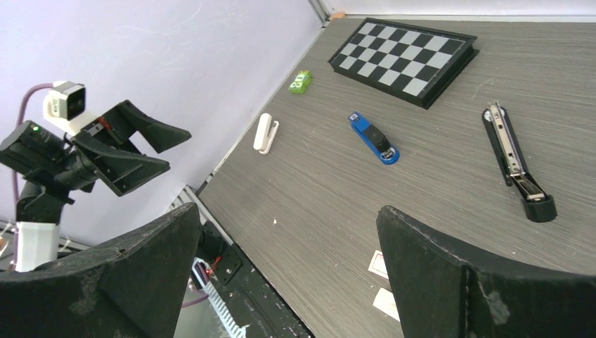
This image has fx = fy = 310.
Find out if point (447, 151) is farther than 10 inches from the camera
yes
Point (431, 262) or point (497, 39): which one is nearer the camera?
point (431, 262)
What depth does the camera see point (228, 159) at?
roughly 36.3 inches
Give me the depth of point (494, 203).
roughly 18.1 inches
depth from camera for point (20, 203)
roughly 17.2 inches
Compute the depth of point (243, 278) in camera coordinates.
roughly 26.2 inches
Point (431, 262) and point (494, 203): distance?
roughly 17.9 inches
Straight-line distance, point (243, 278) to point (20, 203)?
roughly 16.2 inches
